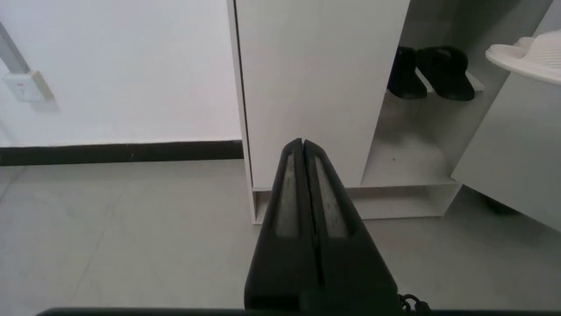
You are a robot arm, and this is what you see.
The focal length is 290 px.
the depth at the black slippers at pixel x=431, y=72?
I'd say 27.4 inches.

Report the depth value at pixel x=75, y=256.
31.2 inches, roughly.

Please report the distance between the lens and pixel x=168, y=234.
I'd estimate 33.0 inches.

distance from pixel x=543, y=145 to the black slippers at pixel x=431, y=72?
Somewhere around 10.9 inches.

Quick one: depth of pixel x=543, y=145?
23.4 inches or so.

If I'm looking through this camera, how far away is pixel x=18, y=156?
Roughly 39.8 inches.

